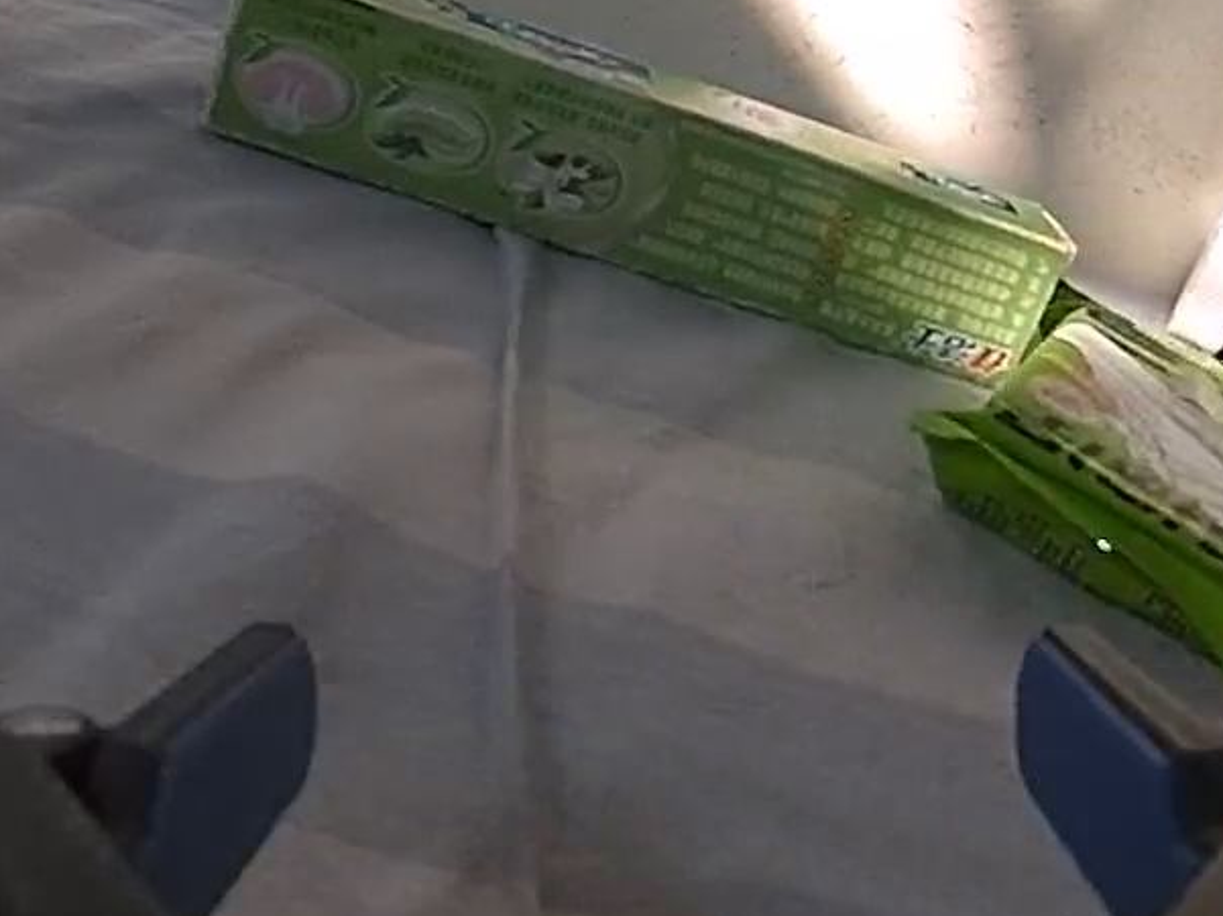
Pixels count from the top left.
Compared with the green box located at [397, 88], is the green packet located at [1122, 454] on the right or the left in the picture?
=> Right
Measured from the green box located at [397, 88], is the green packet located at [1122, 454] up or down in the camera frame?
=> Down
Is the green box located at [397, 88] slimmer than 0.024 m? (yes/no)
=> No
